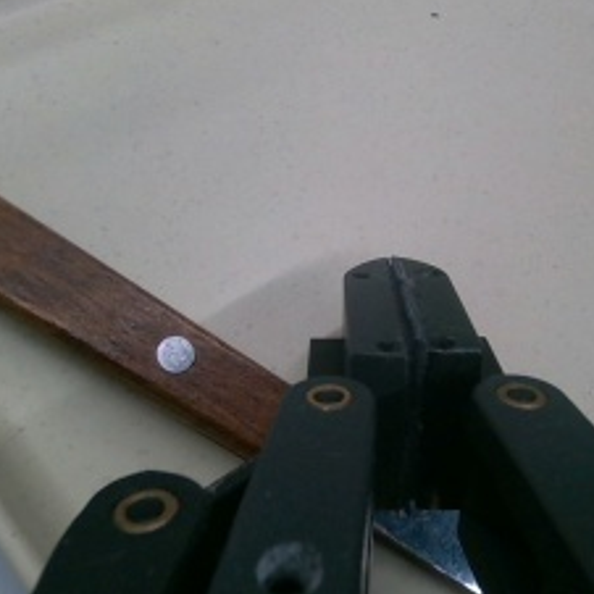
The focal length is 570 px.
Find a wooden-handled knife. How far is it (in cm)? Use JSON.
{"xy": [56, 308], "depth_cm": 9.3}
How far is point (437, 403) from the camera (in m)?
0.074
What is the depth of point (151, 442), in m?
0.094
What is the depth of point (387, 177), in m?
0.131
